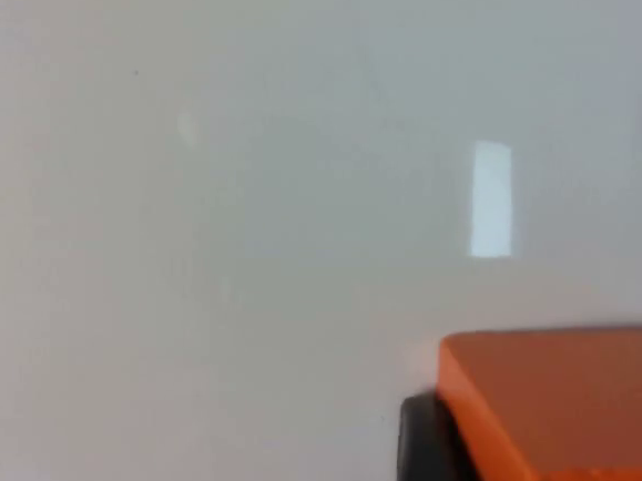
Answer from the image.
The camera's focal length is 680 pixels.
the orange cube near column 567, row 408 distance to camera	9.0 cm
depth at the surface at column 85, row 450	12.3 cm
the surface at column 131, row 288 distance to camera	12.0 cm
